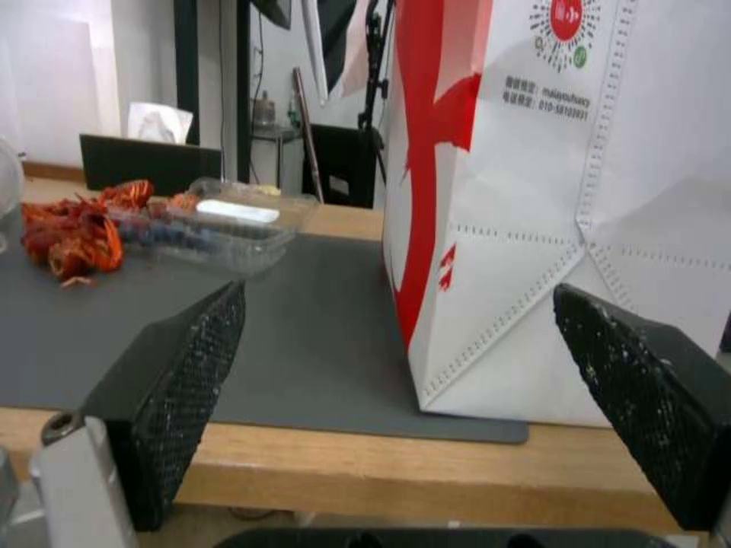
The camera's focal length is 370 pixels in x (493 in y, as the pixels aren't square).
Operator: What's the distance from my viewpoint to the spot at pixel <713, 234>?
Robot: The spot at pixel <713, 234> sits about 216 millimeters away.
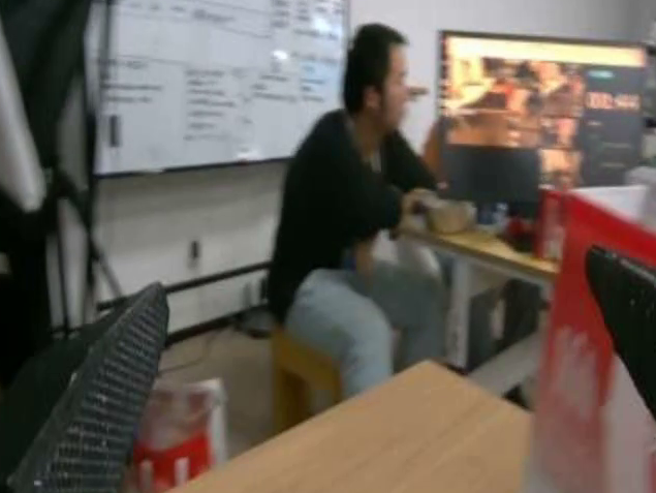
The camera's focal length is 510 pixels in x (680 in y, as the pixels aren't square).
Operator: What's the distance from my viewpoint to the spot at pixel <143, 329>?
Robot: The spot at pixel <143, 329> sits about 108 millimeters away.
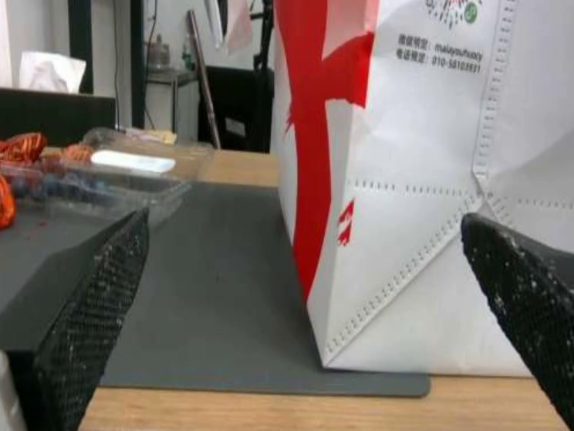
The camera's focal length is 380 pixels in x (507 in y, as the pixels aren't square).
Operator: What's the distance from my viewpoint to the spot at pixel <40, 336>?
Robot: The spot at pixel <40, 336> sits about 68 millimeters away.
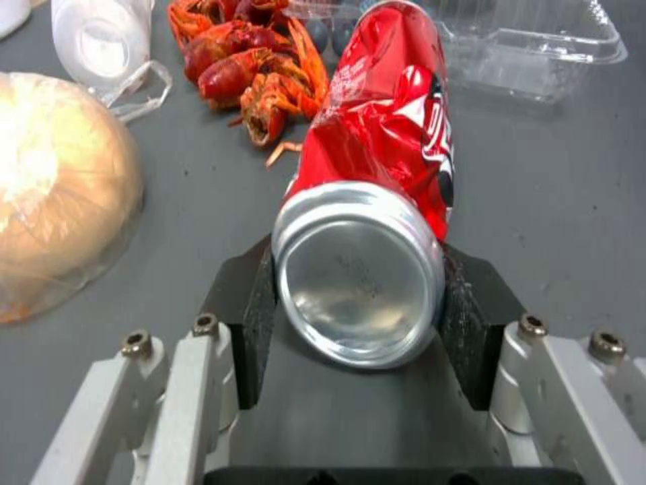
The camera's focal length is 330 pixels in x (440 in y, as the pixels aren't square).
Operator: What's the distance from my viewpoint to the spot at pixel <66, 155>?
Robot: The spot at pixel <66, 155> sits about 129 millimeters away.
